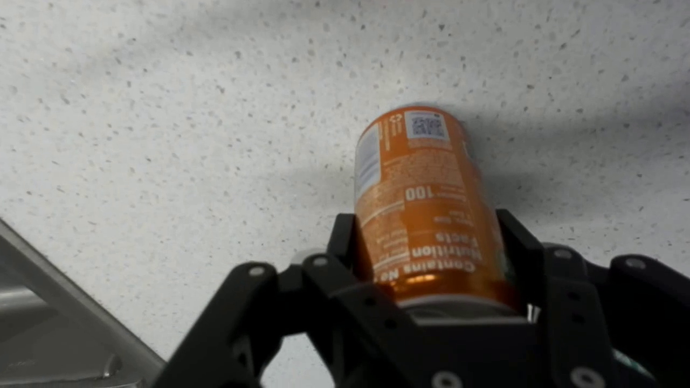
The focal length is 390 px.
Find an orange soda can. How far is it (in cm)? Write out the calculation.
Position in the image: (421, 178)
Edges: (356, 233), (486, 203)
Apparent size = √((486 - 356)² + (233 - 203)²) = 133 px
Real size ≈ 5.0 cm
Depth = focal length × real size / apparent size = 390 × 5.0 / 133 = 14.7 cm
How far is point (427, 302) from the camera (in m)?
0.116
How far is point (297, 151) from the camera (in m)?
0.207
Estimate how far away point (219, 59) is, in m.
0.176
